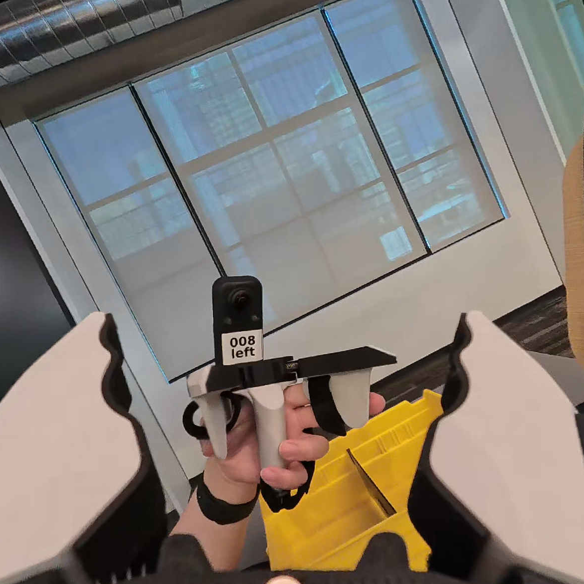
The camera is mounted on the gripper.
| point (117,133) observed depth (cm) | 294.5 |
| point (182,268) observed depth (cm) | 297.3 |
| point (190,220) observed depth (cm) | 300.1 |
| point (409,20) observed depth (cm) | 331.4 |
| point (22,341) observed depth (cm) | 135.6 |
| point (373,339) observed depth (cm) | 309.9 |
